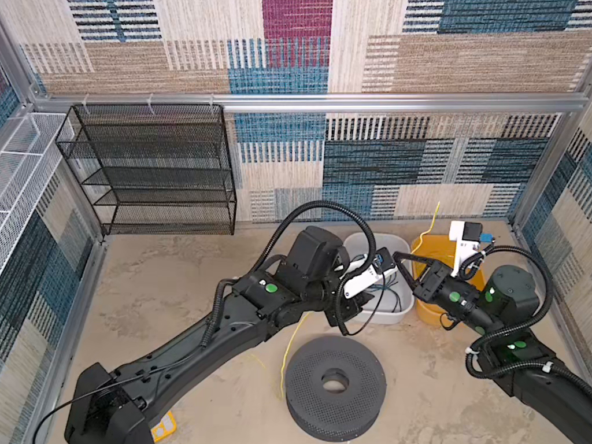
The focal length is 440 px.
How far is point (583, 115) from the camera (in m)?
1.002
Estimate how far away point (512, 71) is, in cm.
95.5
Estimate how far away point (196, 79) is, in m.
0.945
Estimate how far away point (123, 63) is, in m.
0.910
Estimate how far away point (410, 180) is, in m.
1.193
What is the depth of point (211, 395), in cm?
92.2
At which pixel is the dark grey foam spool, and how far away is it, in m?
(318, 413), 0.824 m
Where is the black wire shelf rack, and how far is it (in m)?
(143, 169), 1.123 m
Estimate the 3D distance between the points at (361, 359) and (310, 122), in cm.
56.4
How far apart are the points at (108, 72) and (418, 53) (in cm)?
65.1
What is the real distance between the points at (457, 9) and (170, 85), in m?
0.604
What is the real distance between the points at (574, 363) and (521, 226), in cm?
42.8
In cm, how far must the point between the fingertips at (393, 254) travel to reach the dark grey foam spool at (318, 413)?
32.9
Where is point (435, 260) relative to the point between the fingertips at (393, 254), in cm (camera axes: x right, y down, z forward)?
5.4, 1.1, -5.4
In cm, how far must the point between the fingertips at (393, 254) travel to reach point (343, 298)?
14.1
